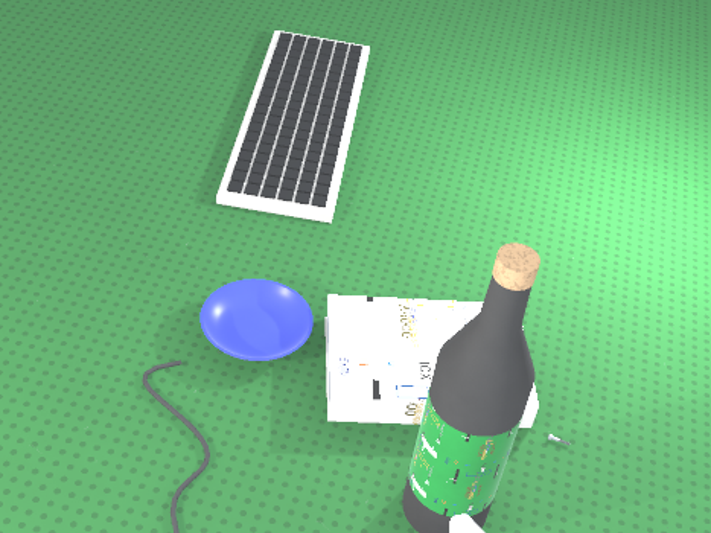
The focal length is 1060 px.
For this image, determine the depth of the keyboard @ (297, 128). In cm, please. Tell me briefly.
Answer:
Looks like 128.4 cm.
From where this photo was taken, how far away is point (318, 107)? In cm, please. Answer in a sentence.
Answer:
I'd estimate 132.5 cm.
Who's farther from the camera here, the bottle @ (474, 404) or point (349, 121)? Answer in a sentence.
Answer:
That would be point (349, 121).
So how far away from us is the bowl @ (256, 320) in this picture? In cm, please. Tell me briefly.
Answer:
Roughly 106.6 cm from the viewpoint.
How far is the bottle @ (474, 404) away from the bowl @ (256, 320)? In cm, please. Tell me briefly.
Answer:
About 34.4 cm, straight-line.
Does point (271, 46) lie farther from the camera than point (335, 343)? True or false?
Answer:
true
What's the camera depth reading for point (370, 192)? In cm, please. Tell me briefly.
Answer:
Maybe 123.8 cm.
